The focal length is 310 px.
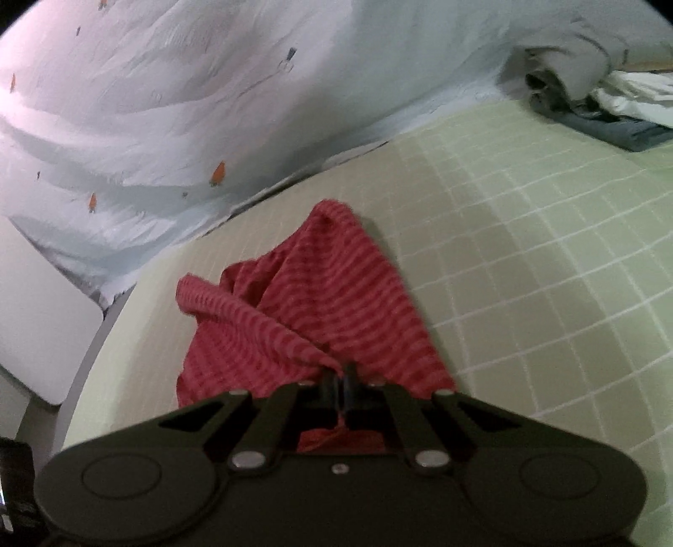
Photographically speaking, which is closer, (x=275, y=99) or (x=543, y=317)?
(x=543, y=317)

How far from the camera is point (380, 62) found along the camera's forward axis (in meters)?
0.46

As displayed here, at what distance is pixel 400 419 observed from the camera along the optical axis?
0.07 metres

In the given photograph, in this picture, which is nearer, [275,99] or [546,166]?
[546,166]

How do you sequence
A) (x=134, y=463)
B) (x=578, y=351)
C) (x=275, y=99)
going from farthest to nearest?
(x=275, y=99), (x=578, y=351), (x=134, y=463)

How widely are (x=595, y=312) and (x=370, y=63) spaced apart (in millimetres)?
527

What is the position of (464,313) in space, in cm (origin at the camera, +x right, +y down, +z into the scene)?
(9.6, 1.7, 23.6)

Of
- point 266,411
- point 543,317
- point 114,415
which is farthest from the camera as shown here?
point 114,415

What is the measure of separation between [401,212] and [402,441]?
340 mm

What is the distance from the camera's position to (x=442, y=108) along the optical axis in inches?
20.77

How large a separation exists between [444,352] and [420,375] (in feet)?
0.11

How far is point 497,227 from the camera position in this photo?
280 millimetres

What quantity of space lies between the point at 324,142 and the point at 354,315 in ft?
1.44

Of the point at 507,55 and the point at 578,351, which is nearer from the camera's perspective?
the point at 578,351

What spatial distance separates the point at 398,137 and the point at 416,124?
0.158 ft

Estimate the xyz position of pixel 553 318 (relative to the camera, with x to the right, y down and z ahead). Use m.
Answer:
(0.154, 0.020, 0.193)

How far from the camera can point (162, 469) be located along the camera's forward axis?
46 mm

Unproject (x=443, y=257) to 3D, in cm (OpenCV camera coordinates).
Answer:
(9.6, -3.2, 28.7)

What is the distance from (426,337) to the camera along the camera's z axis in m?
0.22

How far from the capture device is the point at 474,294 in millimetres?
243

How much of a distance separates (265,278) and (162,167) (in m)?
0.45

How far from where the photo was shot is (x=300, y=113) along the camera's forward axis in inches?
20.41

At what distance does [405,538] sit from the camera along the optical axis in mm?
36
